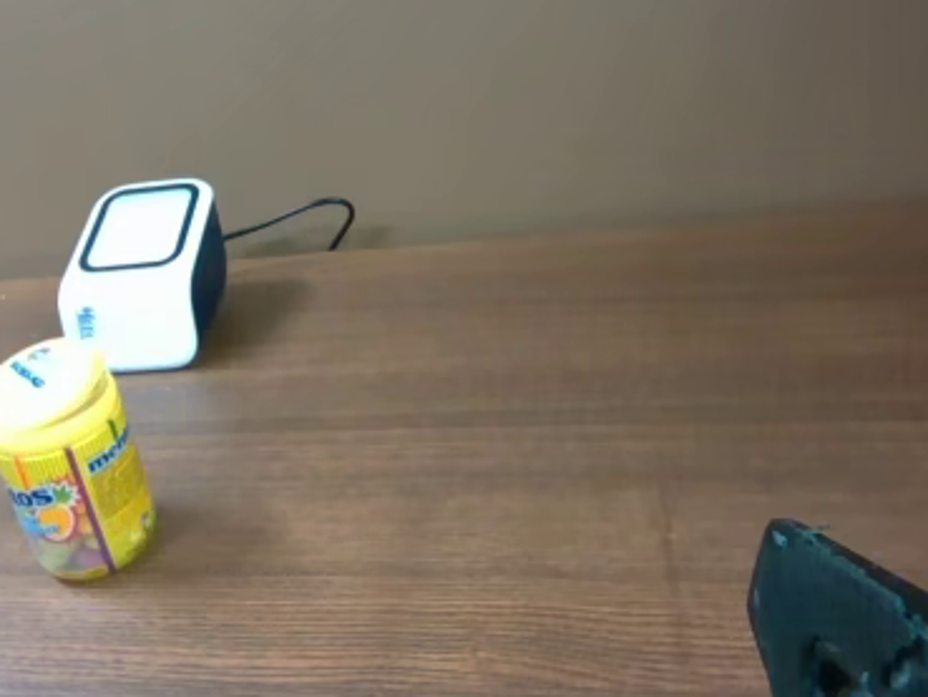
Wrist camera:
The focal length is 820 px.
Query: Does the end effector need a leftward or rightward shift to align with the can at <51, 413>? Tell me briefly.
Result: Looks like left.
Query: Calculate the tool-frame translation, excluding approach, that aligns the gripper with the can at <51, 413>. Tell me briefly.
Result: Move the gripper 125 mm left and 122 mm down.
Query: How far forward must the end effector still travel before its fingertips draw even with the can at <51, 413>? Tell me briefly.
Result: I'd say 198 mm.
